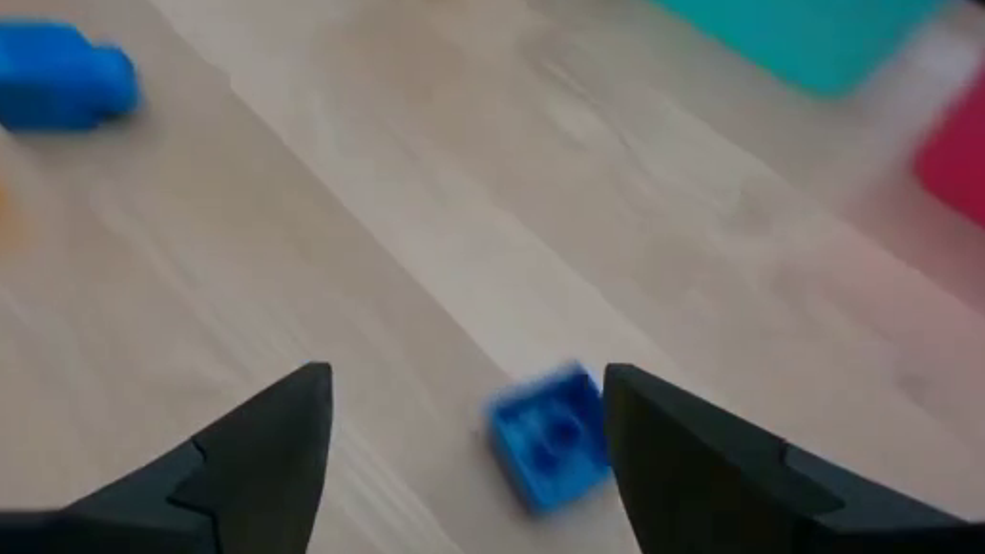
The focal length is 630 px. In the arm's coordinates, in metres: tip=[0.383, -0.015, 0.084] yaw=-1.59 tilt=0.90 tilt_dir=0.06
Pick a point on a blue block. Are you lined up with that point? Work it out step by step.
Blue block: pixel (546, 419)
Where the gripper would land, going straight down: (475, 494)
Offset right in the image ≈ 0.022 m
Offset up in the image ≈ 0.017 m
Image right, in the arm's axes = (cos(yaw), sin(yaw)) = (cos(-1.59), sin(-1.59)) = (-0.019, -1.000)
Image up, in the arm's axes = (-sin(yaw), cos(yaw)) = (1.000, -0.019)
Move = offset right * image right + offset up * image up = 0.022 * (-0.019, -1.000) + 0.017 * (1.000, -0.019) = (0.017, -0.022) m
Target = tip + move = (0.383, -0.015) + (0.017, -0.022) = (0.400, -0.037) m
Distance to move = sqrt(0.017^2 + (-0.022)^2) = 0.028 m
Lined up (within 0.02 m)? 0.028 >= 0.02, so no
